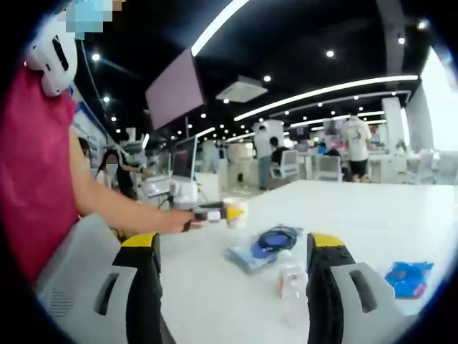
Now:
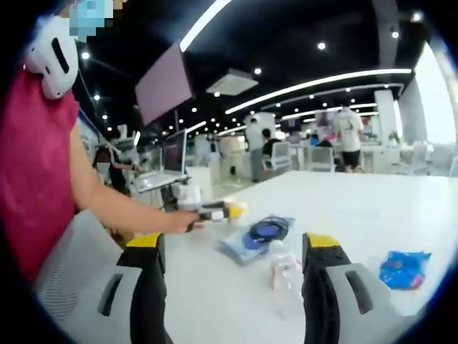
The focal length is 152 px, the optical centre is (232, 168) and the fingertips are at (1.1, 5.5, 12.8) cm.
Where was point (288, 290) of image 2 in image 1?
[296, 299]
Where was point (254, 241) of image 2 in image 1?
[263, 251]
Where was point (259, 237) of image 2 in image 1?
[268, 246]
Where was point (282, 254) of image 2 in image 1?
[291, 263]
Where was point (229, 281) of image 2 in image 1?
[237, 289]
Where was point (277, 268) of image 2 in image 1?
[285, 277]
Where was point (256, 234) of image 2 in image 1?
[265, 243]
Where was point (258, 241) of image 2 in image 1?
[267, 251]
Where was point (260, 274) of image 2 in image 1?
[268, 282]
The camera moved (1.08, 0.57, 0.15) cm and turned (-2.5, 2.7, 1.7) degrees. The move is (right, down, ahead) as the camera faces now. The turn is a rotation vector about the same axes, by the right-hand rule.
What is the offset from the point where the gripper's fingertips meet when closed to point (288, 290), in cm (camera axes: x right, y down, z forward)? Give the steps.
Match in image 1: (296, 299)
Lens distortion: too large to triangulate
Depth ≈ 15.3 cm
Right of the camera ≈ 7.9 cm
Down from the camera ≈ 17.2 cm
Offset = (right, down, depth) - fingertips = (7.9, 17.2, 15.3) - (1.1, 5.5, 12.8) = (6.8, 11.7, 2.5) cm
Would closing now pinch that exact spot? no
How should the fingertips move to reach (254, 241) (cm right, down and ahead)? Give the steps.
Match in image 1: (263, 251)
Lens distortion: too large to triangulate
Depth ≈ 34.6 cm
Right of the camera ≈ 5.4 cm
Down from the camera ≈ 18.2 cm
Offset = (right, down, depth) - fingertips = (5.4, 18.2, 34.6) - (1.1, 5.5, 12.8) = (4.3, 12.7, 21.8) cm
Would closing now pinch that exact spot? no
